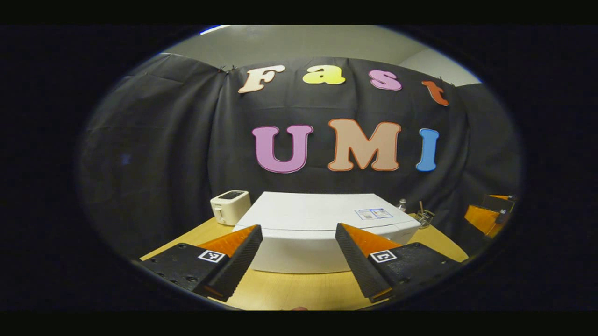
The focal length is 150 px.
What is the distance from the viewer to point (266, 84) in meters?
0.691

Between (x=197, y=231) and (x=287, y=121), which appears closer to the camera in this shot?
(x=197, y=231)

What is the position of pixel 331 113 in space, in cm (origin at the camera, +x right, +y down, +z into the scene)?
(15.4, -30.3, 64.0)

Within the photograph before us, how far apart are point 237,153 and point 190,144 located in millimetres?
276

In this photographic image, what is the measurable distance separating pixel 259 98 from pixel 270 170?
0.451m

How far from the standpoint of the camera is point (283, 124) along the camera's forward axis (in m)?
0.696

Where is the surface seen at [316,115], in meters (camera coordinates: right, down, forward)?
(0.082, -0.290, 0.656)

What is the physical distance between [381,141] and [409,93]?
1.161ft

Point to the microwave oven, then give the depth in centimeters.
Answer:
[322,228], 26.2 centimeters

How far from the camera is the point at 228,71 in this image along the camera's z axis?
2.345ft

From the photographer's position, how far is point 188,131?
596mm

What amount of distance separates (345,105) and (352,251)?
70.6cm

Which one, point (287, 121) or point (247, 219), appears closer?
point (247, 219)

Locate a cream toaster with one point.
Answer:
(230, 206)

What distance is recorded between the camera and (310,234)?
243 millimetres

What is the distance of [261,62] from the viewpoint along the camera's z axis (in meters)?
0.682

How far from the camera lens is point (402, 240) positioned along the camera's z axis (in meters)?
0.236

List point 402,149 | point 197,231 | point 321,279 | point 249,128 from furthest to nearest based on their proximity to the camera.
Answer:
1. point 249,128
2. point 402,149
3. point 197,231
4. point 321,279

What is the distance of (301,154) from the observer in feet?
2.262
